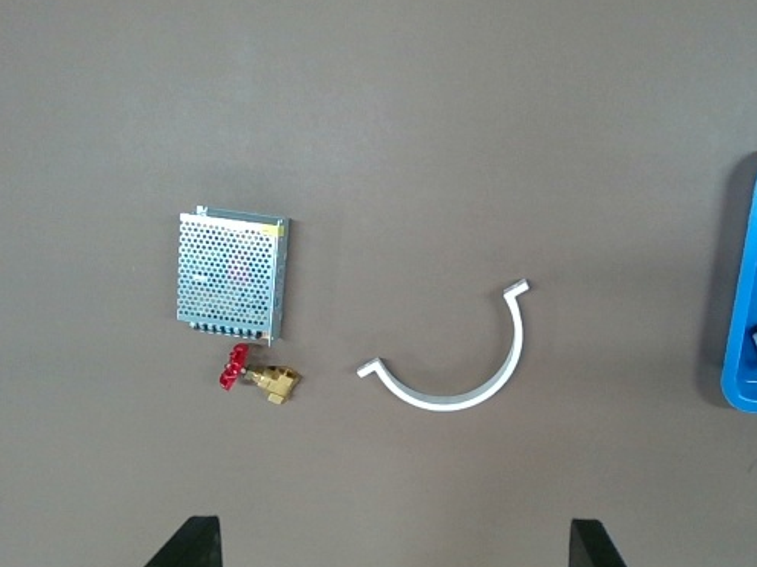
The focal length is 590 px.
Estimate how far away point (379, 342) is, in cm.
63.4
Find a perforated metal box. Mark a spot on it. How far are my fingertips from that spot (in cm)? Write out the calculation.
Where the fingertips would meet: at (395, 551), depth ≈ 16.4 cm
Perforated metal box: at (232, 252), depth ≈ 58.5 cm
Ahead = object depth − fingertip depth = 58.5 − 16.4 = 42.1 cm
Right of the fingertips ≈ -18.7 cm
Down from the fingertips ≈ -13.8 cm
Straight-line distance = √(ahead² + right² + down²) = √(42.1² + (-18.7)² + (-13.8)²) = 48.1 cm
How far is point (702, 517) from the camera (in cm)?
66.3
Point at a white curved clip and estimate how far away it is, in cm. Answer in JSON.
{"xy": [443, 404], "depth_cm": 62.4}
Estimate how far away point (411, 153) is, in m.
0.589
